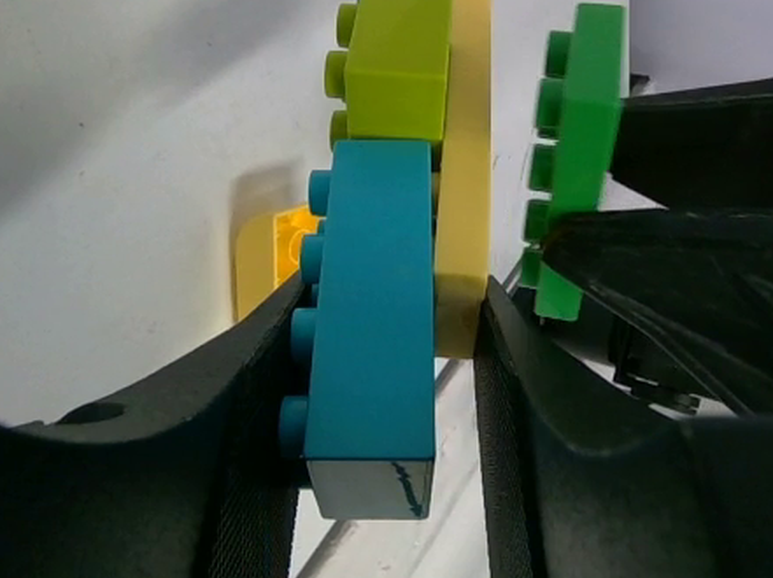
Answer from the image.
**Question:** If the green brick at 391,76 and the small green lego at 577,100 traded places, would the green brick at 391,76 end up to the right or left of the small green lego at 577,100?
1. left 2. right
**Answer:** 2.

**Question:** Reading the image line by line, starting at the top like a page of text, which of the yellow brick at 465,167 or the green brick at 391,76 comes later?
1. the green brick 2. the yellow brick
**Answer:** 2.

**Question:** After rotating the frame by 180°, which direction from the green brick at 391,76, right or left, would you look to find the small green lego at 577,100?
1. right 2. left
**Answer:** 2.

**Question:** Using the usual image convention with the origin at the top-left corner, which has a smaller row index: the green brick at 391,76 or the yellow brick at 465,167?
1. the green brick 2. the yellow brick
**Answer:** 1.

